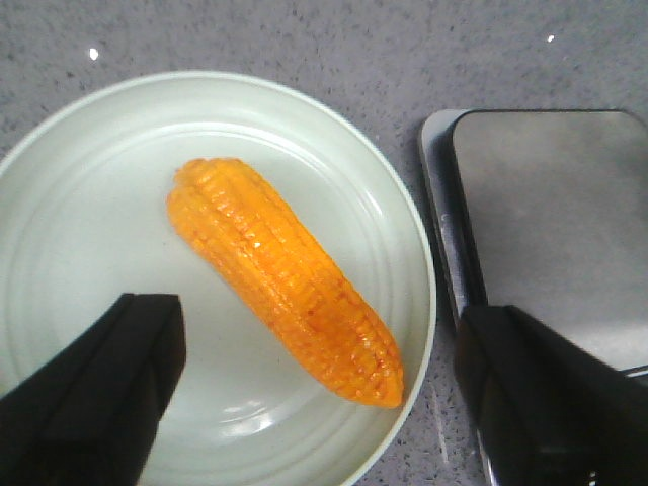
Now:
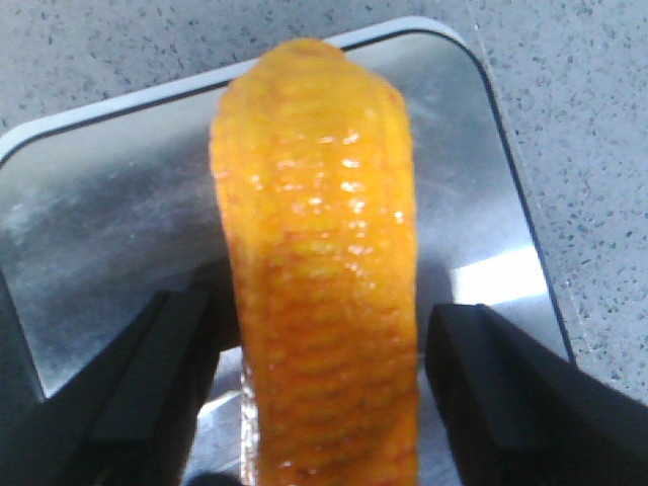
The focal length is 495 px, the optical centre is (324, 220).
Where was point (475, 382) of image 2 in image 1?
on the gripper
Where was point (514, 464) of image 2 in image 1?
on the gripper
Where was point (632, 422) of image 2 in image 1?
on the gripper
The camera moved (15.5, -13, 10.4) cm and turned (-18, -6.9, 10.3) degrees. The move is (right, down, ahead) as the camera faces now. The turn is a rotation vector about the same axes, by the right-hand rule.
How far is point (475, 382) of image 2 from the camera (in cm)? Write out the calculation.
Same point in image 1: it moves with the camera, so can't triangulate
Depth ≈ 8.8 cm
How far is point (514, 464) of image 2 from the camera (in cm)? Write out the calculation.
Same point in image 1: it moves with the camera, so can't triangulate
Depth ≈ 7.5 cm
